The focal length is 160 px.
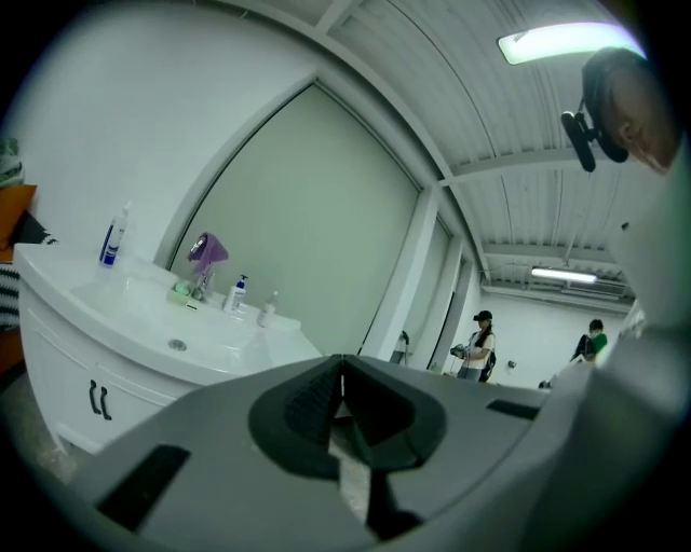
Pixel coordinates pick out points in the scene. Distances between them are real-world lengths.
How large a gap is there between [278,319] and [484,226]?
324.3 centimetres

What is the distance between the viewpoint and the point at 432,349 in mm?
1924

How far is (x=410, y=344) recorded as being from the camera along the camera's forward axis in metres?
1.98

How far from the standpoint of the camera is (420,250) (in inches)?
60.75

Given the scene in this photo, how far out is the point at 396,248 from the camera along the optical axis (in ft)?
5.21

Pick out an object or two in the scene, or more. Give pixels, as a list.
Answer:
- sink cabinet (131, 346)

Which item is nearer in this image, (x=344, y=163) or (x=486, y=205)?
(x=344, y=163)

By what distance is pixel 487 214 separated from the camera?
1935 mm

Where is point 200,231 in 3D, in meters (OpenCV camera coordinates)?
(-0.767, -0.253, 0.683)

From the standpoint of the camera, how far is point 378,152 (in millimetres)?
1330

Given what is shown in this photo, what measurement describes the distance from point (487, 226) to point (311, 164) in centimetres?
288.7

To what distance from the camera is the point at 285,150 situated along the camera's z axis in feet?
2.88

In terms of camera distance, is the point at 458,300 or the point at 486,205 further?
the point at 458,300

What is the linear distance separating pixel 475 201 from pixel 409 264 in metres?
1.64

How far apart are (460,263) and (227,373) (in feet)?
11.95

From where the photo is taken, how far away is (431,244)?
202.0cm

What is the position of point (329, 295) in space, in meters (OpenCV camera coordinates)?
(-0.109, 0.129, 1.197)

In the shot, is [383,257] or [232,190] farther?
[383,257]
